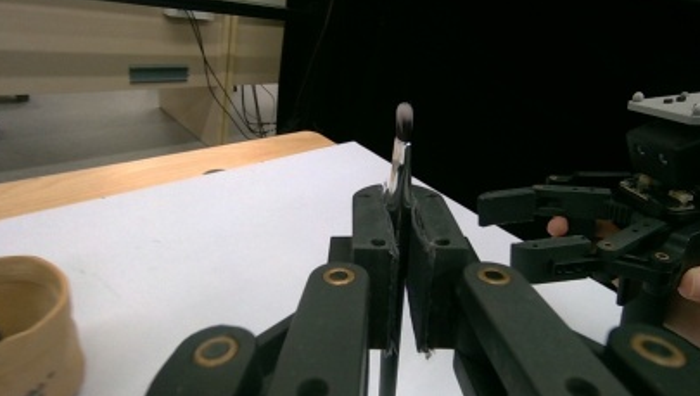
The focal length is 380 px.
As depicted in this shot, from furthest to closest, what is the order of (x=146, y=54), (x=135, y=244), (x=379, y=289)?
(x=146, y=54) → (x=135, y=244) → (x=379, y=289)

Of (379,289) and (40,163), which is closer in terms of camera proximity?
(379,289)

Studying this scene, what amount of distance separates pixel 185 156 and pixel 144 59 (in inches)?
41.23

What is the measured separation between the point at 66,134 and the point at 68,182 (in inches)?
59.05

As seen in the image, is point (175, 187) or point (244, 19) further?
point (244, 19)

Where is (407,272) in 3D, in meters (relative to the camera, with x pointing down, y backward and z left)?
(0.019, -0.095, -0.014)

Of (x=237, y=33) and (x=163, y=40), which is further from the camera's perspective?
(x=237, y=33)

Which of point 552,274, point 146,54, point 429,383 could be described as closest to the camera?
point 552,274

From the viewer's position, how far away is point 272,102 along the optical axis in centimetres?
199.9

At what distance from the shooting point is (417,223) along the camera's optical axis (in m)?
0.090

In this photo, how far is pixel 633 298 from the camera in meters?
0.226

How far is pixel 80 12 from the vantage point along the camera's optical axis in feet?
3.742

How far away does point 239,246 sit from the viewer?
1.245ft

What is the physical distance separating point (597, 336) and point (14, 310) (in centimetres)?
48.5

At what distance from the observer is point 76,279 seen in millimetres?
303

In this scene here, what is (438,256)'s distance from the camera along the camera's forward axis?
7.8 cm

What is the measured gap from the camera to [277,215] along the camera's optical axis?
43.6cm

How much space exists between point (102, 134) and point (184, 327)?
5.666 ft

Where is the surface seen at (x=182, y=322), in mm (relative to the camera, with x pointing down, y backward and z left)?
(96, -292, 130)

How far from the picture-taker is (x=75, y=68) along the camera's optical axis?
1.214 meters

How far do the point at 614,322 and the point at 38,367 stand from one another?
0.500 meters

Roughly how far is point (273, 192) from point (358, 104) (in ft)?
3.737

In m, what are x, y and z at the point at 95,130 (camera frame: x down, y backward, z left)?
(-0.301, -1.682, 1.135)
